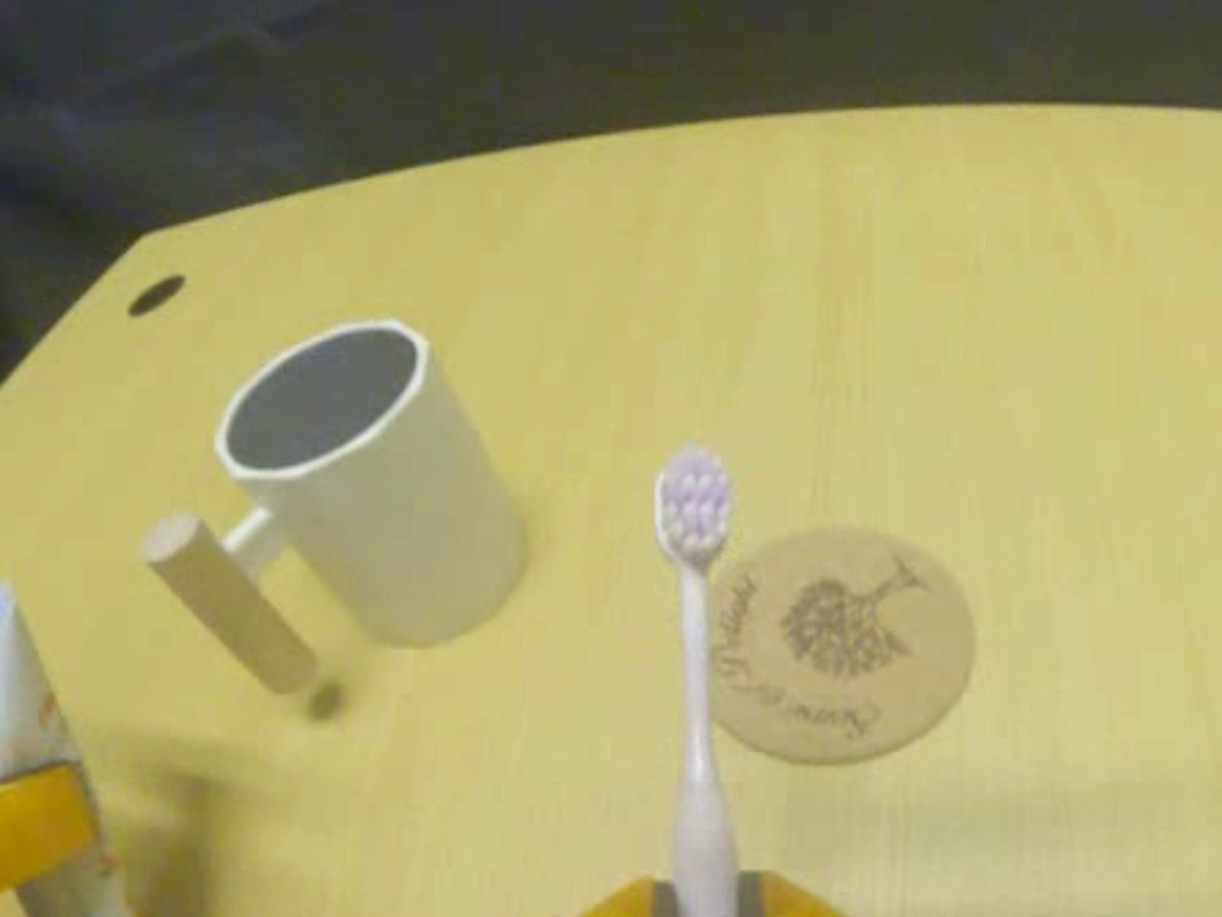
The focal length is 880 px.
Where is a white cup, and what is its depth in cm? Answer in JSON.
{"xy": [350, 450], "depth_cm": 23.9}
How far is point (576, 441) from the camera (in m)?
0.390
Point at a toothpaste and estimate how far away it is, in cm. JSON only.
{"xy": [20, 739], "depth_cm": 17.9}
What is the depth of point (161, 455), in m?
0.456
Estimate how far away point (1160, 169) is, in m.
0.480
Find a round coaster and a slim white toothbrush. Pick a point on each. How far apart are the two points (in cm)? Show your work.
Round coaster: pixel (840, 609), depth ≈ 30.2 cm
Slim white toothbrush: pixel (692, 499), depth ≈ 16.7 cm
Difference in the image plane ≈ 6.4 cm
Depth difference = 30.2 - 16.7 = 13.5 cm
Distance = √(difference in the image plane² + depth difference²) = √(6.4² + 13.5²) = 14.9 cm
